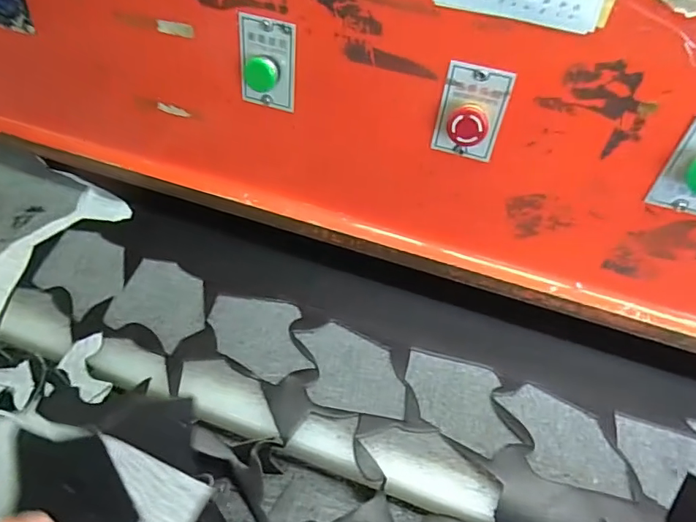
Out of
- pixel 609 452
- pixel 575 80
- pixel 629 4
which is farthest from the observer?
pixel 609 452

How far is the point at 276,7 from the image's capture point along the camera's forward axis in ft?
1.52

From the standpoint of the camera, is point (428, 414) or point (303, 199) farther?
point (303, 199)

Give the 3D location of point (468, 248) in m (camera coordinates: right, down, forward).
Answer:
(0.138, -0.015, 0.563)

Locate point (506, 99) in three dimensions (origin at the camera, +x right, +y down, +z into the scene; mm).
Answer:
(146, -148, 451)

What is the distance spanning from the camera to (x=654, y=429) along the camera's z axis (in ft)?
1.69

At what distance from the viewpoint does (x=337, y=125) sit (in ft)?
1.75

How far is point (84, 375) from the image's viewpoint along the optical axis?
0.50 m

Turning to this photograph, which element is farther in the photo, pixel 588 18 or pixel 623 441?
pixel 623 441

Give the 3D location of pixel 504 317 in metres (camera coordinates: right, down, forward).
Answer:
(0.206, 0.075, 0.646)

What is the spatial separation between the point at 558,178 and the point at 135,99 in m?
0.48

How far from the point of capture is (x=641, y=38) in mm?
388

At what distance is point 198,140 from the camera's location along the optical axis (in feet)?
1.96

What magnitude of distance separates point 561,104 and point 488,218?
140 millimetres

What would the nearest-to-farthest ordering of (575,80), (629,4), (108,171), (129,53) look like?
(629,4) → (575,80) → (129,53) → (108,171)

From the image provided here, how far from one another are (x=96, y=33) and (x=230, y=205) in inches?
9.28

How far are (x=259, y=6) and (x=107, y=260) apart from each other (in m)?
0.35

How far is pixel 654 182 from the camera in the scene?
455mm

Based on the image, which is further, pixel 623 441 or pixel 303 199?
pixel 303 199

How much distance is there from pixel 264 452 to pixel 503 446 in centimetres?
23.3

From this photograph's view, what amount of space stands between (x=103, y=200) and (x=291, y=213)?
27.7 cm

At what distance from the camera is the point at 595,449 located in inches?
19.39

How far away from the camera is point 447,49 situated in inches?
17.30
